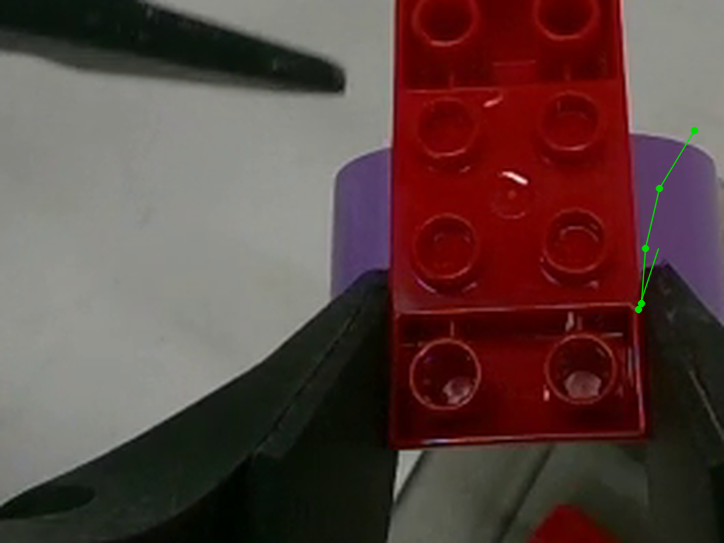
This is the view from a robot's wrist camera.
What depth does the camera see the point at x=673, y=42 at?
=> around 40.0 centimetres
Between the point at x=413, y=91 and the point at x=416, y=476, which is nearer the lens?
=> the point at x=413, y=91
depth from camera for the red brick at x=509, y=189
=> around 13.4 centimetres
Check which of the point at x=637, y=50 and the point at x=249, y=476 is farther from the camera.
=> the point at x=637, y=50
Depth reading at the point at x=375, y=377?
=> around 12.7 centimetres
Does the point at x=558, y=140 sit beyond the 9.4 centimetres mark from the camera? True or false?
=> true
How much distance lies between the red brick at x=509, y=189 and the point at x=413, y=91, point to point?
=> around 1.9 centimetres
